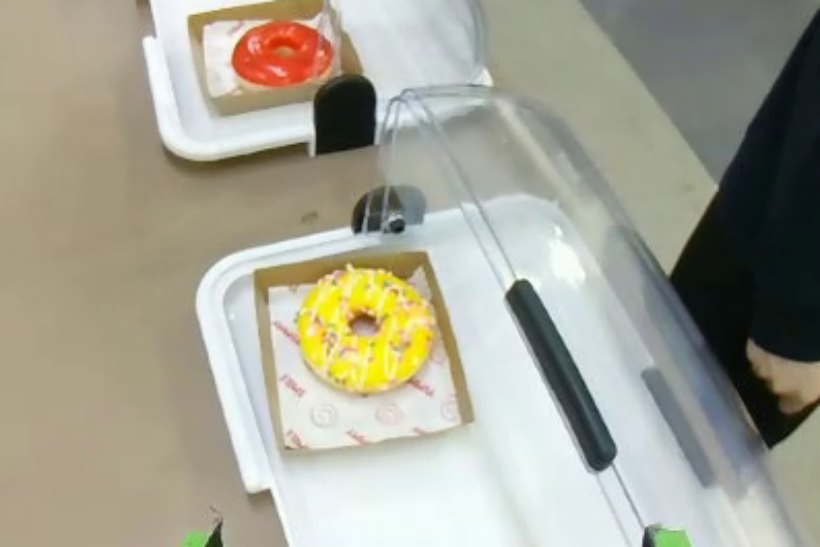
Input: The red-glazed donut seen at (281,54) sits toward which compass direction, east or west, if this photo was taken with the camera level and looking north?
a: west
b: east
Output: a: west
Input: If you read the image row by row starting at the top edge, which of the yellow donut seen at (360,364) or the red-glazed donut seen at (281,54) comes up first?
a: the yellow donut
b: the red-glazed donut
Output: b: the red-glazed donut
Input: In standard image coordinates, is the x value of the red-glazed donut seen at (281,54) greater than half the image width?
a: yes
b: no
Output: b: no
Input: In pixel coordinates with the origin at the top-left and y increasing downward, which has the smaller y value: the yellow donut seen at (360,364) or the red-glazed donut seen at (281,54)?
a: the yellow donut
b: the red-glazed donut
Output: b: the red-glazed donut
